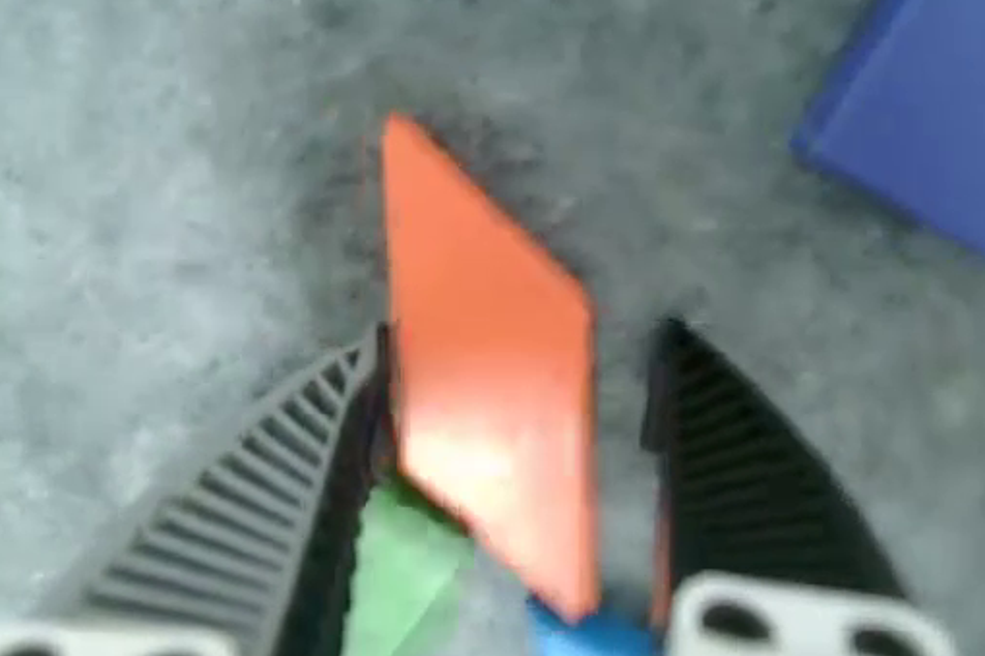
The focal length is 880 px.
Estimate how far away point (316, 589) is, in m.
0.086
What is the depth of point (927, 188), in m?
0.101
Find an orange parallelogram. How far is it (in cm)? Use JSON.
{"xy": [490, 366], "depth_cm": 10.8}
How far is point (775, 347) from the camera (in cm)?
11.9
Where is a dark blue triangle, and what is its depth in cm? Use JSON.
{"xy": [984, 130], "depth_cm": 9.9}
